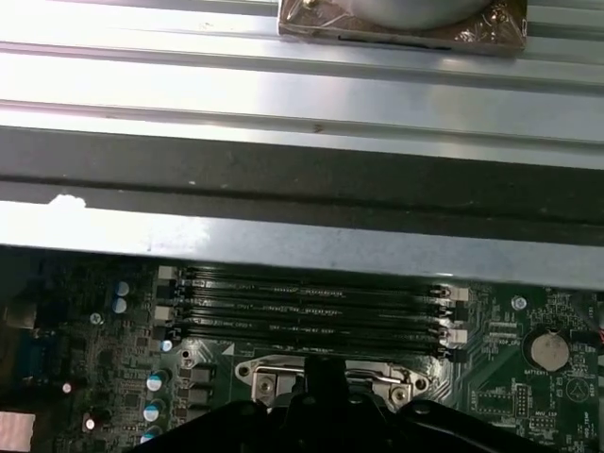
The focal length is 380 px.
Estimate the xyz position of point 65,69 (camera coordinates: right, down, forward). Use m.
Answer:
(-0.153, -0.105, 0.242)

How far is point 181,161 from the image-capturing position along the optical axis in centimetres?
5.7

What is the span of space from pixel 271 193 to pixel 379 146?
19.8cm

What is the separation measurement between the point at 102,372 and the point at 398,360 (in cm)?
15.8

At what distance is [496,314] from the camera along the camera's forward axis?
202mm

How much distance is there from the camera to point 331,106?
24.2 centimetres

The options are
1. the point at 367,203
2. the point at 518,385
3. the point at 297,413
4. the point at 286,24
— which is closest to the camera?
the point at 367,203

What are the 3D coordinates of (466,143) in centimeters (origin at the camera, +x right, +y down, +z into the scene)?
(10.7, -5.6, 24.0)

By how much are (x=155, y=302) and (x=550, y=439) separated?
222 mm

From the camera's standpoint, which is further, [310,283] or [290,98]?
[290,98]

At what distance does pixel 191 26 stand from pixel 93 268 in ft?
0.548

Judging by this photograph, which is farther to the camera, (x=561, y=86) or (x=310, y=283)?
(x=561, y=86)

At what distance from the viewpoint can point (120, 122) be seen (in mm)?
240

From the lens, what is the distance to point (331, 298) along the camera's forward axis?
20.1cm

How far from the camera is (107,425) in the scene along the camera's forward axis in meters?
0.195

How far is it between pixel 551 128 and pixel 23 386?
13.41 inches

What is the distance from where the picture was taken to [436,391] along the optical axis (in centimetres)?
19.7

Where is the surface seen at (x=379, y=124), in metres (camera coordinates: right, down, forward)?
(0.051, -0.068, 0.240)

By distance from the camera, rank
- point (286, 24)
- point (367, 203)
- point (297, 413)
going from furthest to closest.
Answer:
1. point (286, 24)
2. point (297, 413)
3. point (367, 203)

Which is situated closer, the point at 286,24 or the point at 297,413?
the point at 297,413

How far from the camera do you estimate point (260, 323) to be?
200 millimetres

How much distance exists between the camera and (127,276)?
20.4 centimetres

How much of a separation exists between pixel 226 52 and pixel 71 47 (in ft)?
0.337
